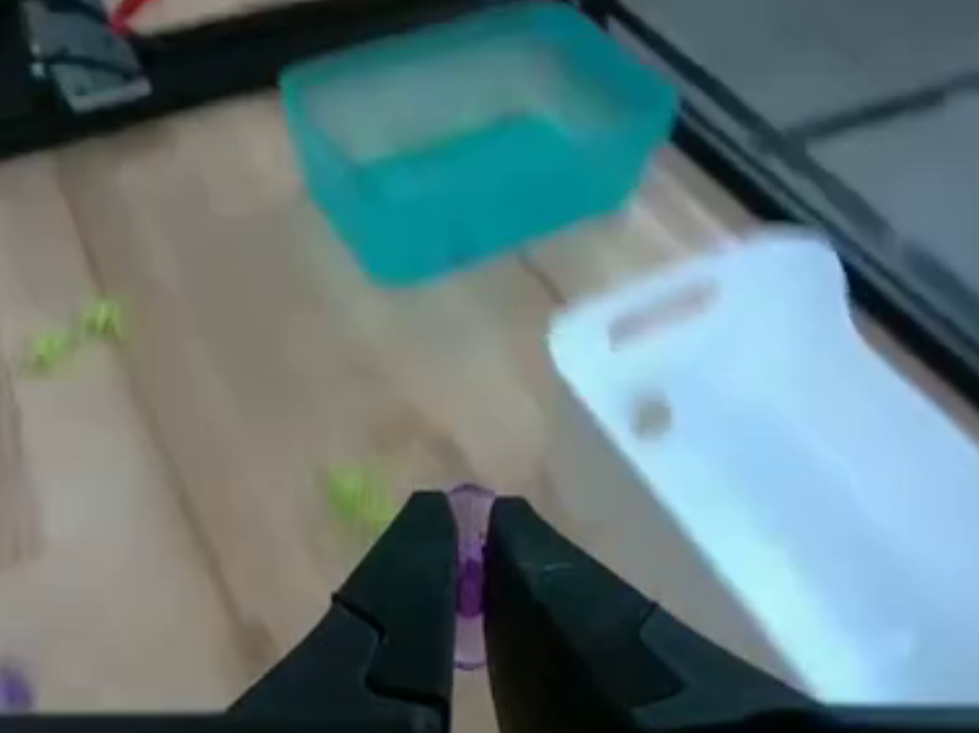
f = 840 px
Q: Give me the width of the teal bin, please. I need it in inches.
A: around 7.6in
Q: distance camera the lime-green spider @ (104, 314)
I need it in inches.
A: around 16.8in
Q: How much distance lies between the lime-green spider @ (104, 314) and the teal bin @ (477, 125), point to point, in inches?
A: around 10.2in
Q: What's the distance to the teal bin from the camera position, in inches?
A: around 20.9in
